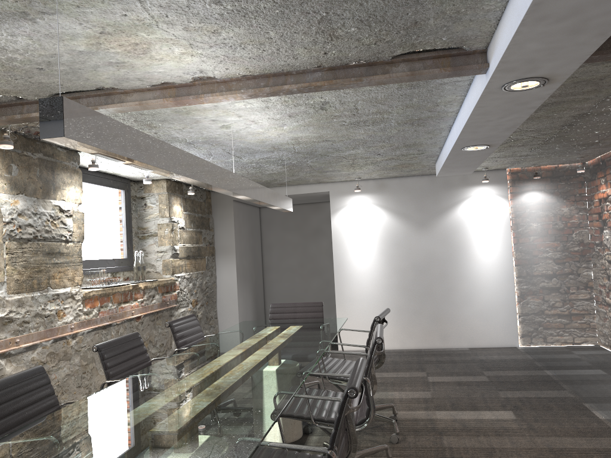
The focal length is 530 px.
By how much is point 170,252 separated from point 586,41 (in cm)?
460

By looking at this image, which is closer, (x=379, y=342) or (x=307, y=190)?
(x=379, y=342)

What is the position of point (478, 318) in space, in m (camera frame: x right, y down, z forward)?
(2.10, 1.09, 6.42)

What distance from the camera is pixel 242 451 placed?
1.55 m

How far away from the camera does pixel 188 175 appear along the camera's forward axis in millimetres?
2289

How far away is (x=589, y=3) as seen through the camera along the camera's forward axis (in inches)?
65.7

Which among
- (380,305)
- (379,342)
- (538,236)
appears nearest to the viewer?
(379,342)

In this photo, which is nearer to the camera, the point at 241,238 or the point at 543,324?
the point at 543,324

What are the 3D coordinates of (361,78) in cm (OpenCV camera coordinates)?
(26, -70, 247)

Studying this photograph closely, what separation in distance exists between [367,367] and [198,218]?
4.32 metres

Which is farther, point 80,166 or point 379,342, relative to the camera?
point 80,166

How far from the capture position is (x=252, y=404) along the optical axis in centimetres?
202

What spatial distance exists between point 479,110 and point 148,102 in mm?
1774

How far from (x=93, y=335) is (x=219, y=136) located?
6.03ft

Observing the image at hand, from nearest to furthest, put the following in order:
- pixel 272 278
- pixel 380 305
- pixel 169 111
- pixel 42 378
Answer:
pixel 42 378 < pixel 169 111 < pixel 380 305 < pixel 272 278

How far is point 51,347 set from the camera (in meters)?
3.63

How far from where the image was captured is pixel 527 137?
4.51m

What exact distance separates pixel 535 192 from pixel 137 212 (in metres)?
4.12

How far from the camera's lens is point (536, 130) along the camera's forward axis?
4241mm

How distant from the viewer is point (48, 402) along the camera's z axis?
2.31 meters

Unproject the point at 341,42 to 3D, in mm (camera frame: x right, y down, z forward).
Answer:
(149, -784, 2224)

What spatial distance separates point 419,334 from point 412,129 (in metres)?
3.34

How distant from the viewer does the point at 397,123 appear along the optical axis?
3747mm
